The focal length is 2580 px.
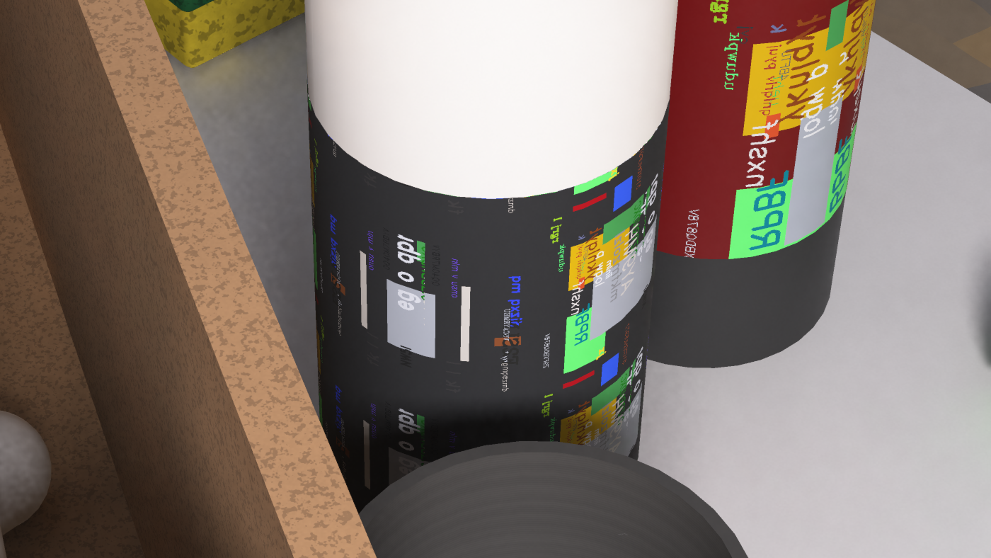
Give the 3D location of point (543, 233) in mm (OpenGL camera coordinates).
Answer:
(10, 9, -522)

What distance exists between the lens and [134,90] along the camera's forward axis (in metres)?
0.50

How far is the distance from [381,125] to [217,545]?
0.289ft

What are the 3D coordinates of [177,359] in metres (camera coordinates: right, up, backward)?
(-0.062, -0.016, -0.500)

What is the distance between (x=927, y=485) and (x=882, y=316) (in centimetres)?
6.2

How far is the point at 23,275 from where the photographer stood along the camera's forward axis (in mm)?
706

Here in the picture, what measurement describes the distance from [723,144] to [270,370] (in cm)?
21.5

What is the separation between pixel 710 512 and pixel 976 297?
0.726ft

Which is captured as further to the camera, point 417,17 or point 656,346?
point 656,346

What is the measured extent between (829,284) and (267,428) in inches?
11.56

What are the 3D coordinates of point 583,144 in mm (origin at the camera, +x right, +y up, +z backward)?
(17, 27, -510)

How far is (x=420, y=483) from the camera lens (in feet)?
1.70

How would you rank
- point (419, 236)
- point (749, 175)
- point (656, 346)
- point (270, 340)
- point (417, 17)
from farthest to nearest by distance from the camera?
1. point (656, 346)
2. point (749, 175)
3. point (419, 236)
4. point (417, 17)
5. point (270, 340)

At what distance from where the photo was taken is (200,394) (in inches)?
18.90

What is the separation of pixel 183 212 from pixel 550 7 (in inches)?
3.10

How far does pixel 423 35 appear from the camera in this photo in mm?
489

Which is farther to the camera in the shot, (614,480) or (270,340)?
(614,480)

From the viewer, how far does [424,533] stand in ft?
1.73

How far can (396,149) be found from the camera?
511mm

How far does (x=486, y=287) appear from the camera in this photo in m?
0.53

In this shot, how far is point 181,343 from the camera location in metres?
0.49

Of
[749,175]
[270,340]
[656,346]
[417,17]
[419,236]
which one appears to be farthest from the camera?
[656,346]
